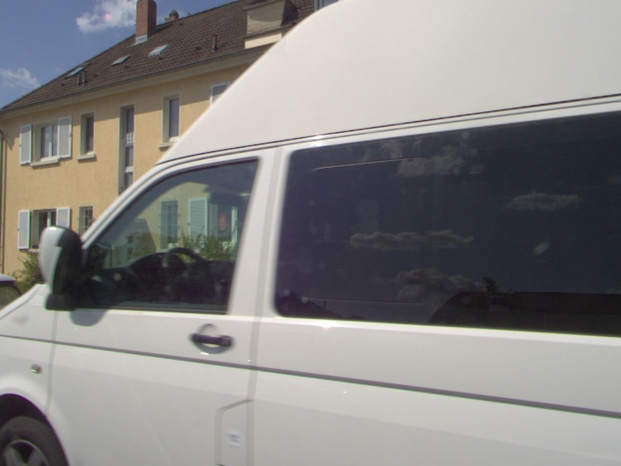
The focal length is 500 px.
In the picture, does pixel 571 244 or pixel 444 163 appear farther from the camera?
pixel 444 163

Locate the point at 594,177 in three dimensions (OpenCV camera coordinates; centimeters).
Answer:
(76, -14, 141)

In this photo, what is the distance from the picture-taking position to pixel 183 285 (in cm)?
222

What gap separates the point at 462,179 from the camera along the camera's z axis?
1668 mm

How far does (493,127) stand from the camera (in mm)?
1450

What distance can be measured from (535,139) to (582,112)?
0.16m

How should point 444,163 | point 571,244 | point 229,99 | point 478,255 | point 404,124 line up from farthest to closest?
1. point 229,99
2. point 404,124
3. point 444,163
4. point 478,255
5. point 571,244

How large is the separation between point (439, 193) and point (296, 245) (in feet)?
1.58

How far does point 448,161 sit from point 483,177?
0.12 meters

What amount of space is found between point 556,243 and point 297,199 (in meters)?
0.82

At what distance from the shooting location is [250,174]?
204cm

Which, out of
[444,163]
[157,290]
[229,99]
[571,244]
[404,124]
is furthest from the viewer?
[157,290]

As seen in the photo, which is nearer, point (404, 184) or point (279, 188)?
point (404, 184)

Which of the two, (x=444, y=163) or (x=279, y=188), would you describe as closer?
(x=444, y=163)

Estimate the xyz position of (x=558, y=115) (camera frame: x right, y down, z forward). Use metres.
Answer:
(0.65, -0.30, 1.38)

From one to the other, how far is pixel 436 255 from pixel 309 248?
0.44 m

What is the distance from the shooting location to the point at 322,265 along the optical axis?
1773mm

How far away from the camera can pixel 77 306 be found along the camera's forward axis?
216cm

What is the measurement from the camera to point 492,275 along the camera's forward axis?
1.41m

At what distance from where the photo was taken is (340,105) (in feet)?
5.98

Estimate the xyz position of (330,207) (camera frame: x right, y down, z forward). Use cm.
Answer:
(7, -9, 189)

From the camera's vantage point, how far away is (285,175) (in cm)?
187

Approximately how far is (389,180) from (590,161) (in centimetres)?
61
